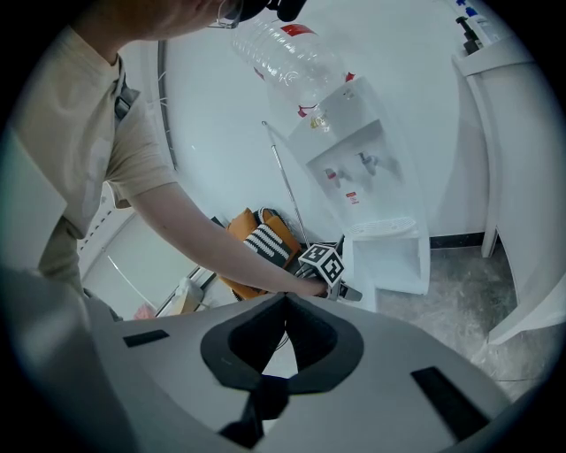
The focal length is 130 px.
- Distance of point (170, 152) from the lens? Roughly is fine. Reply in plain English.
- Its depth is about 2079mm.
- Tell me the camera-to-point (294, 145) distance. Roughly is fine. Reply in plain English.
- Its depth is about 378mm.
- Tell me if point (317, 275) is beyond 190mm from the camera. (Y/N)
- Y
